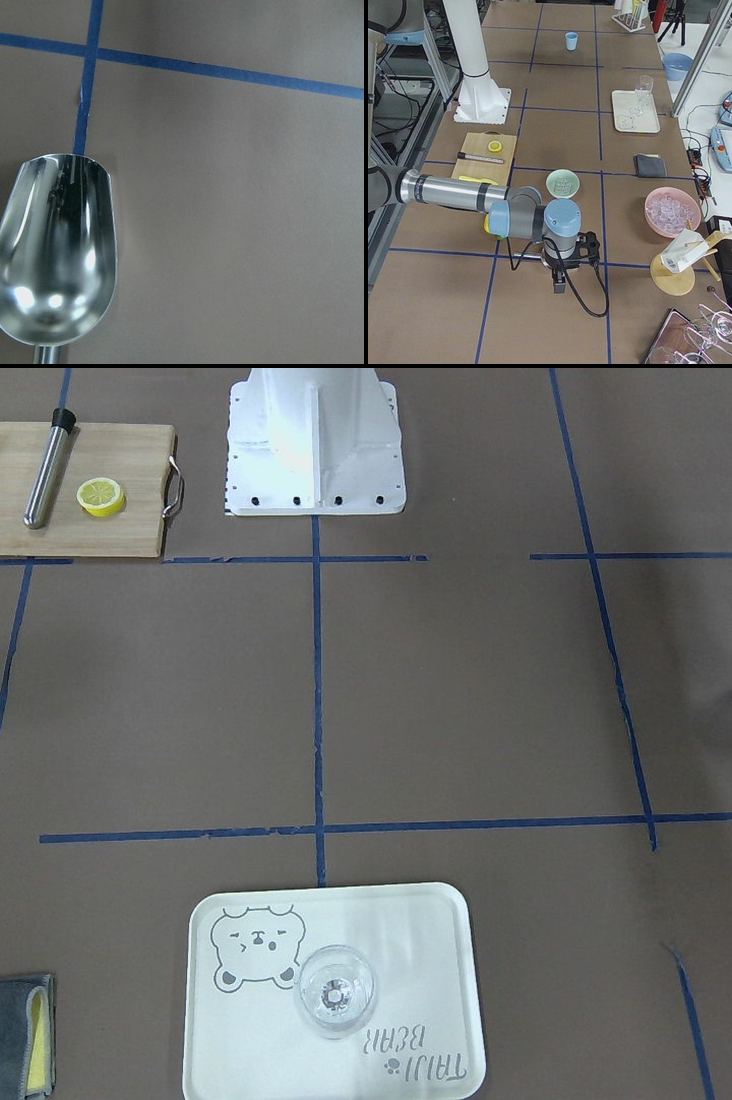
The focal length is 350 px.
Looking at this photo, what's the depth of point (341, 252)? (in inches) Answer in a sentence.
That's 13.0 inches.
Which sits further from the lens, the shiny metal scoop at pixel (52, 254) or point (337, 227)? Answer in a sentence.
It's point (337, 227).
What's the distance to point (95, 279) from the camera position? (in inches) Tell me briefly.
Close to 10.9 inches.
